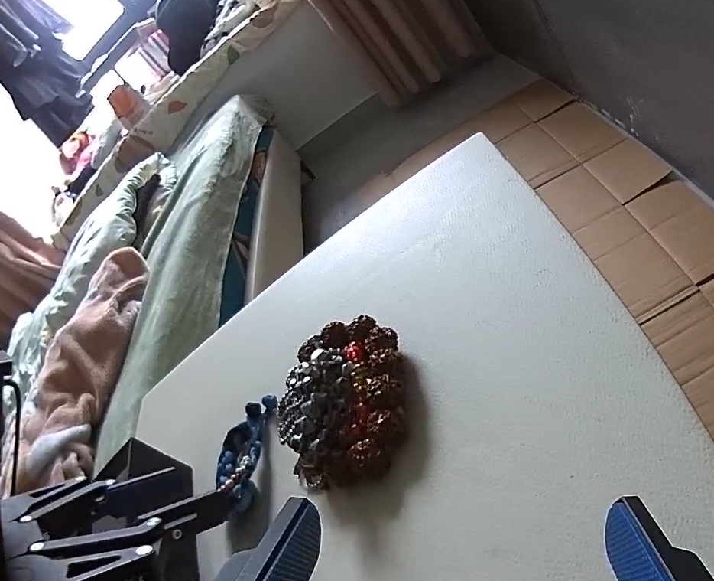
Is point x=263, y=440 in excess of 70 centimetres from the lens? (yes/no)
=> no
Can you see whether point x=475, y=79 or point x=537, y=135 is farther from the camera? Tell me briefly.
=> It would be point x=475, y=79.
how far point x=174, y=107 from point x=475, y=79
(in cm) Tell me briefly.
=> My estimate is 111.6 centimetres.
How far is point x=263, y=440 away from point x=641, y=99? (in cm) Tell me briefly.
=> 87.4 centimetres
Is point x=174, y=107 nearer the camera than point x=641, y=99 is? (yes/no)
=> no
Measure the straight-line distance from point x=572, y=574 to point x=537, y=135. (in cm) Tell me briefly.
=> Just about 114.3 centimetres.
